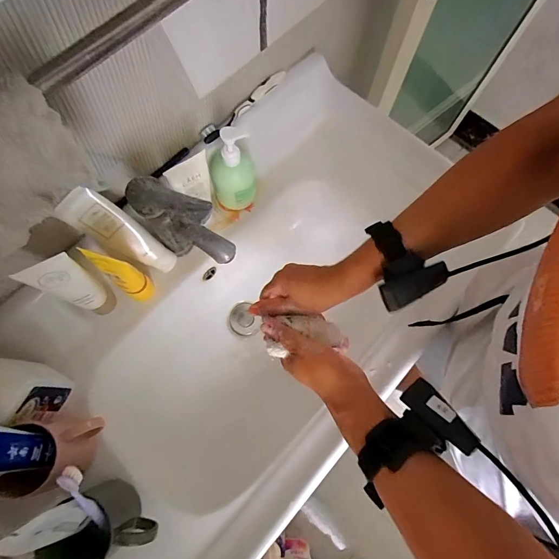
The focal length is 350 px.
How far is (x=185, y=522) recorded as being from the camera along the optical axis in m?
0.468

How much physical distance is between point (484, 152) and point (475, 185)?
0.105 feet

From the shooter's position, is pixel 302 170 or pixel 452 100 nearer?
pixel 302 170

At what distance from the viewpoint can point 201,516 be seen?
46.6cm

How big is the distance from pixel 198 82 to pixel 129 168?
0.491ft

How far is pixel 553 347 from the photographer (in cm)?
19.1

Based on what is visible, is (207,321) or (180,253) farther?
(207,321)

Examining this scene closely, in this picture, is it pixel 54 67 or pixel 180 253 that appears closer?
pixel 54 67

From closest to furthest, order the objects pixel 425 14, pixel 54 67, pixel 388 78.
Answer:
pixel 54 67 → pixel 425 14 → pixel 388 78

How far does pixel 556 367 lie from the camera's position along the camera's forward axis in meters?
0.185

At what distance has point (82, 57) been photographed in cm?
25.9

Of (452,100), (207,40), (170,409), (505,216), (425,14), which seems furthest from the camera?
(452,100)

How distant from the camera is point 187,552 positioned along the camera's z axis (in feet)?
1.472

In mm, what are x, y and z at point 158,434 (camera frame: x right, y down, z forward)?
(-180, 231, 529)

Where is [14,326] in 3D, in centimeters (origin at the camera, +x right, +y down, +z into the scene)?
(-35.8, 6.4, 47.9)

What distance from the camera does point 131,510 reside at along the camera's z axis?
1.439 feet

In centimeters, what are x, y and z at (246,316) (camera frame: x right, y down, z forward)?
(-6.3, 6.9, 66.9)

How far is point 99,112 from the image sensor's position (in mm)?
391

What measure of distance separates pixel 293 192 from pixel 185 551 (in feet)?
1.797

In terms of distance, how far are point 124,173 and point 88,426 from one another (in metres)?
0.330

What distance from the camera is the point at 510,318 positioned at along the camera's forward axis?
11.76 inches

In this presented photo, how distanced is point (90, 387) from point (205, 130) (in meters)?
0.424

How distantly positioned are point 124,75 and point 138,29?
0.404 ft
